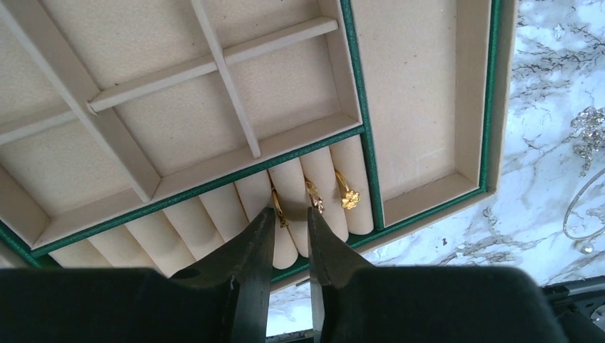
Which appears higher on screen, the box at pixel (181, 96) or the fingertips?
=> the box at pixel (181, 96)
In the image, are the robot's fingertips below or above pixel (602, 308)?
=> above
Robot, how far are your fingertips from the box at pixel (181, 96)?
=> approximately 0.071 m
